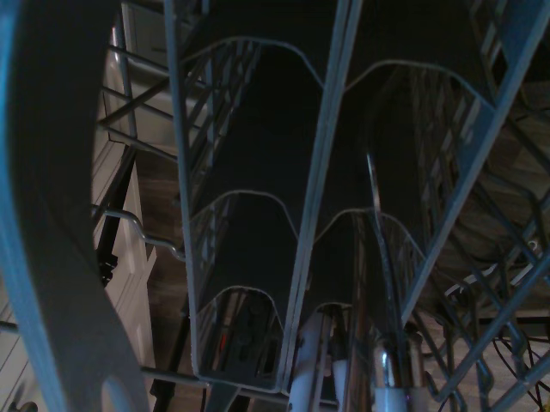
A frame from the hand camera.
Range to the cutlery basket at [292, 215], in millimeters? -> 175 mm.
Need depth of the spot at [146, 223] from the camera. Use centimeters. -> 136 cm.
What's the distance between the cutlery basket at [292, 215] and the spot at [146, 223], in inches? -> 49 in.
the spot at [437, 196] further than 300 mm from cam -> No.
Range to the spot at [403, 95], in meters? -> 0.23 m.
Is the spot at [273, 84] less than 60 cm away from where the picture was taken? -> Yes.
